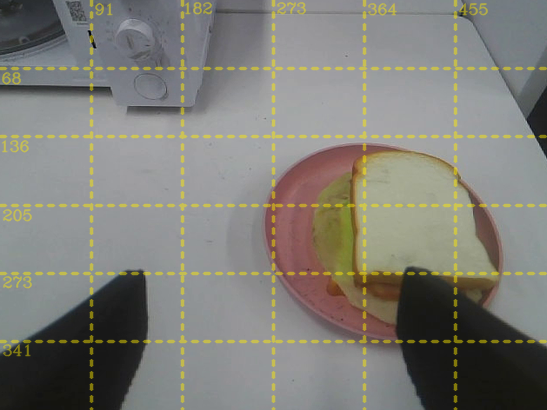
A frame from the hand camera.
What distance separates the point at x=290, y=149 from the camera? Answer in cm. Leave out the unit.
49.5
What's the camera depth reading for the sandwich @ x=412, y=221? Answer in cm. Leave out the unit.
37.1
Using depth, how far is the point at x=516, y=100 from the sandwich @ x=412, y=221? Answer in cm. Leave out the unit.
32.0
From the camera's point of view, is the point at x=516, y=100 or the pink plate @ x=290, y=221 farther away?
point at x=516, y=100
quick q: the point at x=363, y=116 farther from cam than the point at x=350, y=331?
Yes
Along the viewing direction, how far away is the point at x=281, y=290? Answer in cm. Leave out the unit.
38.8
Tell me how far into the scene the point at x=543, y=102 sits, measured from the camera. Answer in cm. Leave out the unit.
56.1
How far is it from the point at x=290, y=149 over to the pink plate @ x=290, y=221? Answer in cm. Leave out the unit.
10.6
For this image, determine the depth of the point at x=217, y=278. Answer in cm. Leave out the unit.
39.4
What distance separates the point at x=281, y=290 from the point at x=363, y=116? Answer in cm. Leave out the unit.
25.7
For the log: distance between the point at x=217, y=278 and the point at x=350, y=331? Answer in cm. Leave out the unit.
12.4
